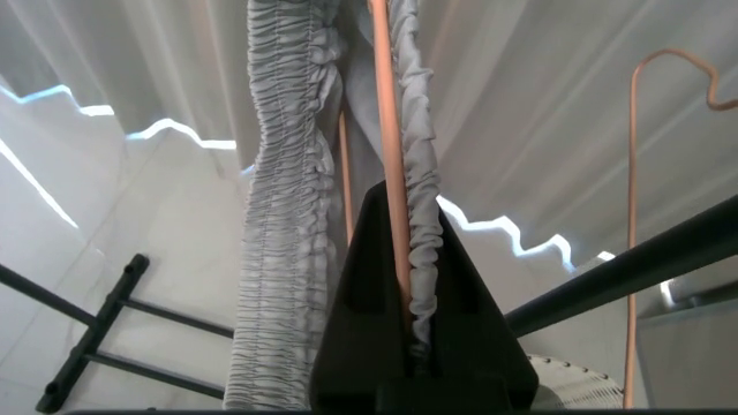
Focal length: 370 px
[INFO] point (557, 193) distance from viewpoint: 108.6 cm
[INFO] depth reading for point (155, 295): 102.1 cm
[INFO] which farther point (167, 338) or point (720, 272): point (720, 272)
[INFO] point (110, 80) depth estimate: 108.7 cm
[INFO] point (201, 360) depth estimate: 96.0 cm
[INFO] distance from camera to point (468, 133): 96.8 cm
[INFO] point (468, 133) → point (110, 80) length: 103.9 cm
